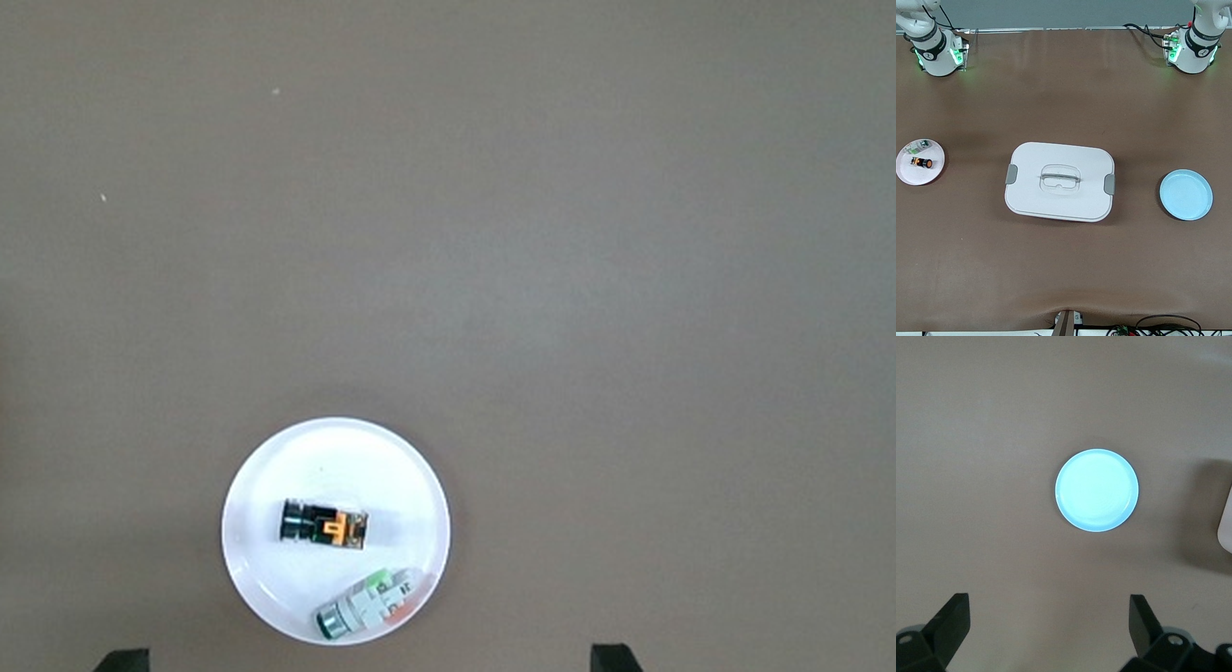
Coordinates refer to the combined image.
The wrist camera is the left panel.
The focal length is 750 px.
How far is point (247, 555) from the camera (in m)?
0.611
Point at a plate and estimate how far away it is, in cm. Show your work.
Position in the image: (266, 495)
Edges: (220, 531), (451, 531)
Size in the image = 451 - 220 = 231 px
Real size ≈ 18.6 cm
Depth = focal length · real size / size in the image = 750 · 18.6 / 231 = 60.4 cm
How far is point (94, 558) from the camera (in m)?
0.614
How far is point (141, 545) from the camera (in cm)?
61.5
